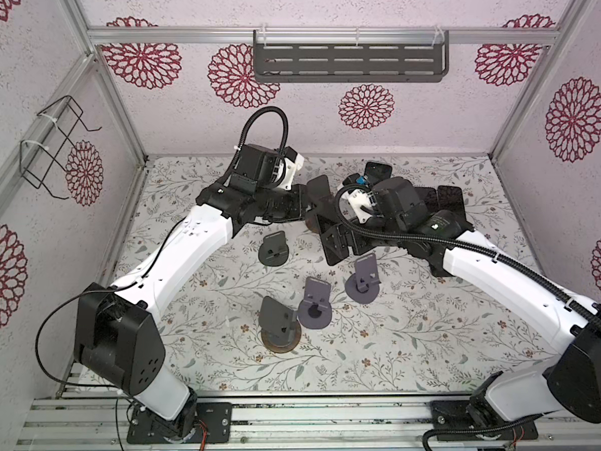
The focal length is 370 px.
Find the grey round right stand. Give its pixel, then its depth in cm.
(362, 286), 89.2 cm
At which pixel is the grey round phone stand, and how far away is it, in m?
(316, 312), 0.888 m
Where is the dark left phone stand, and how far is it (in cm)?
(274, 251), 96.1 cm
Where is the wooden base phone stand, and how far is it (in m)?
(281, 329), 0.808 m
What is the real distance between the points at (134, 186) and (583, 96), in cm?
128.8
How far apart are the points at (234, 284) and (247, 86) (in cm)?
55.9
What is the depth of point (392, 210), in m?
0.625
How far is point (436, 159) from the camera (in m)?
1.236
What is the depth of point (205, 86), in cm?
107.9
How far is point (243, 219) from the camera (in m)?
0.589
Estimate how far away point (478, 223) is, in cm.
107.3
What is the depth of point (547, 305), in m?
0.455
